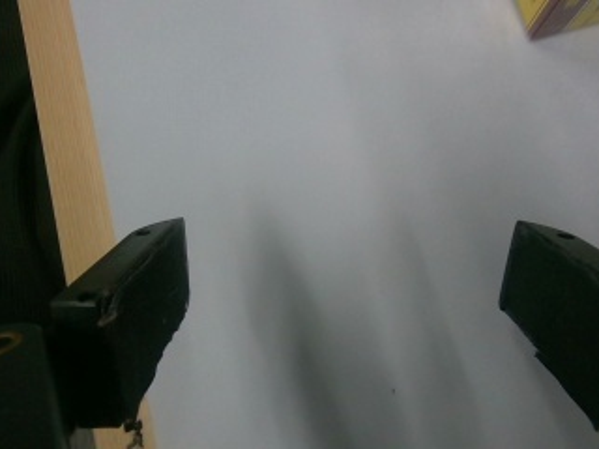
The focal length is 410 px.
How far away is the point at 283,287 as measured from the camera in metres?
0.141

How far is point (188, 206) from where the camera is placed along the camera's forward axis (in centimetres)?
15.1

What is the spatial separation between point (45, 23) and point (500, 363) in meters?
0.229

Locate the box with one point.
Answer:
[596, 10]

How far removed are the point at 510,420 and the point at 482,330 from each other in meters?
0.028

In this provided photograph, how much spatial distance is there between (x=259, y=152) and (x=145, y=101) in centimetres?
5.2

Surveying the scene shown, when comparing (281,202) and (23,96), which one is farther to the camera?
(23,96)

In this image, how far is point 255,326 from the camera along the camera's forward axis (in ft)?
0.457

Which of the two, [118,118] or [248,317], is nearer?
[248,317]

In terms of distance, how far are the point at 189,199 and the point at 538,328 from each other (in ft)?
0.384

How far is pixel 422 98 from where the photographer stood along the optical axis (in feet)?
0.488

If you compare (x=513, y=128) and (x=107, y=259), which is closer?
(x=107, y=259)

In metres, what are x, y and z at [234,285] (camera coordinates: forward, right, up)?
(0.143, -0.023, -0.021)

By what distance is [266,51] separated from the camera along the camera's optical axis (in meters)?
0.160

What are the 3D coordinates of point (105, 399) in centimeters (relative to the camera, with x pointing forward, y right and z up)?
(6.8, -3.3, -2.9)

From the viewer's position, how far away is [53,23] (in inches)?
7.08

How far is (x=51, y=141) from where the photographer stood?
17.9 centimetres

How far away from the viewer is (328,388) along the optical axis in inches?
5.22
